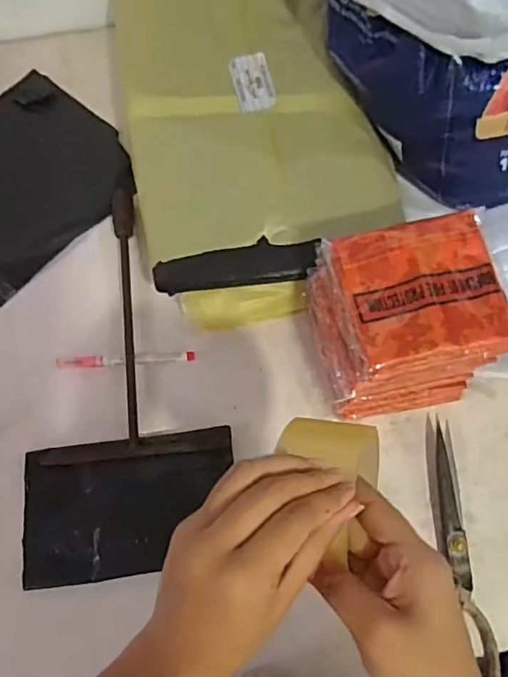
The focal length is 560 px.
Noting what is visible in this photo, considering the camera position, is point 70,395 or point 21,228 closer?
point 70,395

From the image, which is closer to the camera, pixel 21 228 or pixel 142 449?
pixel 142 449

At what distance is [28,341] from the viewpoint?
0.578 m

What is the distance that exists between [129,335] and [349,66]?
1.142 ft

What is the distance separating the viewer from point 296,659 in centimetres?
46.1

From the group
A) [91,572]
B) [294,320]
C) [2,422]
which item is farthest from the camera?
[294,320]

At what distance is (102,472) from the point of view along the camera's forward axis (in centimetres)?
50.7

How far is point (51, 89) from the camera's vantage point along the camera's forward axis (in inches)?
28.26

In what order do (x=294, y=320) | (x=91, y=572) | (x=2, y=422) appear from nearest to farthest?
(x=91, y=572) → (x=2, y=422) → (x=294, y=320)

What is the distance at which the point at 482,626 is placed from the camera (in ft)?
1.560

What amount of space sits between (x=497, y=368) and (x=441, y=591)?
1.266 feet

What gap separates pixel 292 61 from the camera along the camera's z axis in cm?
65.6

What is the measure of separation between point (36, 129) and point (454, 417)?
0.577m

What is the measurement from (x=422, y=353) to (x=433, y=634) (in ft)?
0.796

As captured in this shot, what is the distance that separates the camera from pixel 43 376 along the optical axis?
559 millimetres

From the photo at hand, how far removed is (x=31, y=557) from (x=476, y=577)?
1.366 feet

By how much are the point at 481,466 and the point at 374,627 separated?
1.139 feet

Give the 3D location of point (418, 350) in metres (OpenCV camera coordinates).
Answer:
(0.129, 0.017, 0.449)

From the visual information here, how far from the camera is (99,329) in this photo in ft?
1.912

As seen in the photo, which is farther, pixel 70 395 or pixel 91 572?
pixel 70 395

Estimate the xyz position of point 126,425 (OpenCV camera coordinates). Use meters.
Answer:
(-0.126, 0.093, 0.530)

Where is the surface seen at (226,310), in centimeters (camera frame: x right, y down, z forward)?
(-2.9, -1.9, 57.1)

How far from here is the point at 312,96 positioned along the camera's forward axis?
641mm
